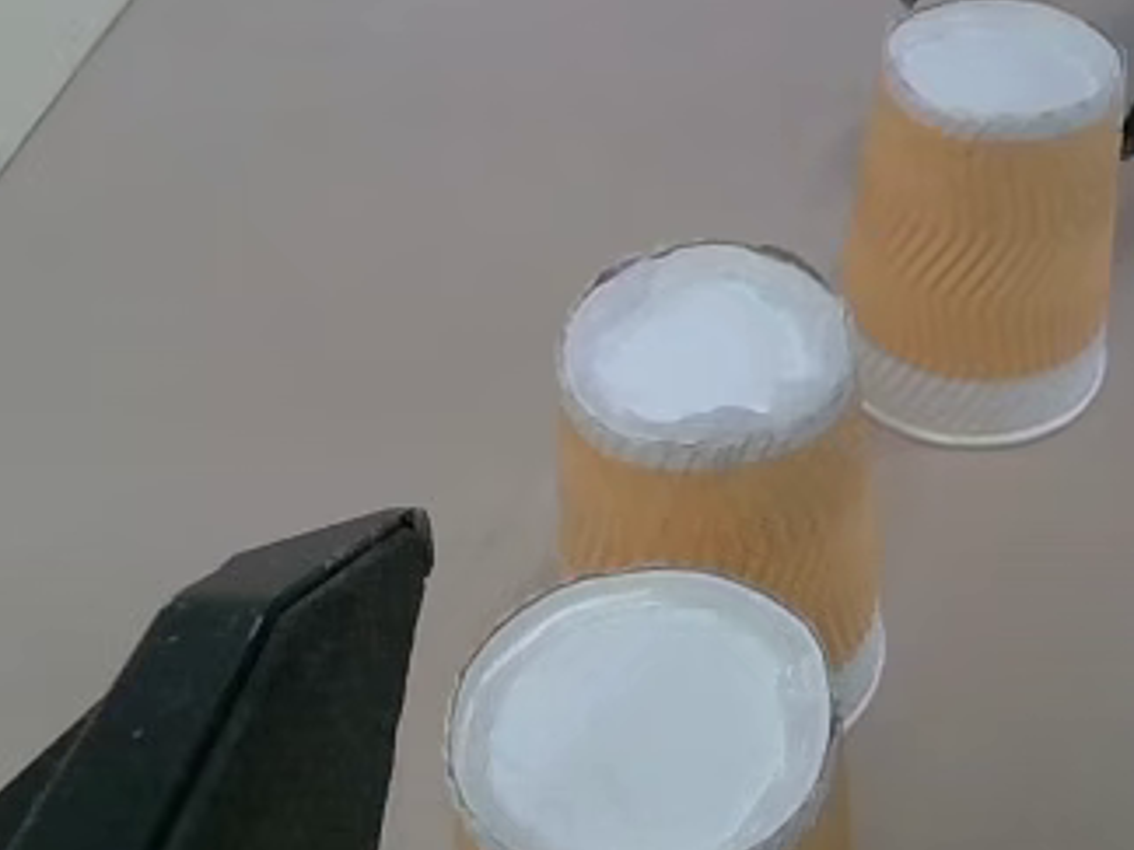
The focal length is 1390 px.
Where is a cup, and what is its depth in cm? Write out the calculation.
Position in the image: (978, 257)
Edge pixels: (855, 212), (1110, 230)
Span in pixels = √((1110 − 855)² + (230 − 212)²) = 256 px
Real span ≈ 5.7 cm
Depth = focal length × real span ÷ span in pixels = 1390 × 5.7 ÷ 256 = 30.9 cm
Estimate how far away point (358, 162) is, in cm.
40.3
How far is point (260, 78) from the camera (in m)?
0.43
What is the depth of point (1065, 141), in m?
0.28
